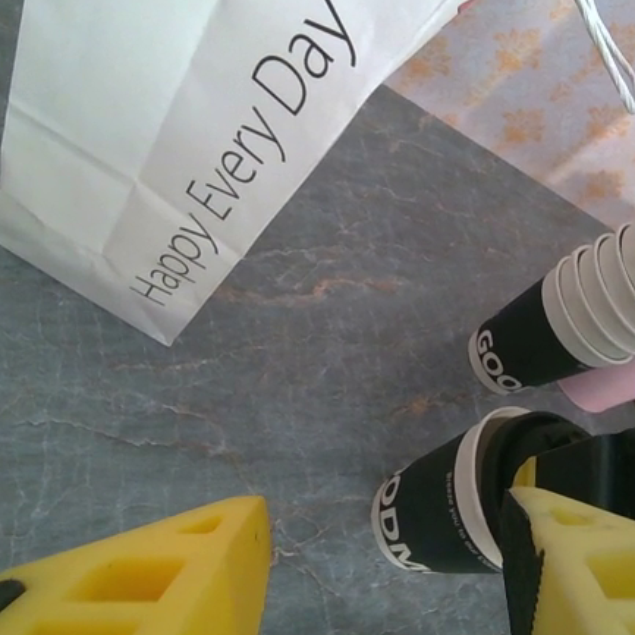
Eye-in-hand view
(1) How far do the fingertips need to slide left or right to match up with the white paper bag at 186,84, in centimeters? Answer in JSON. Use signs: + is left.
Solution: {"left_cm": 7.2}
(2) How much distance separates the camera from the white paper bag at 186,84, in centimeters? Answer in JSON.
Solution: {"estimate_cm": 20.2}
(3) From the end effector's own viewpoint, up or down to point at the white paper bag at 186,84? Answer in JSON.
Solution: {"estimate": "up"}
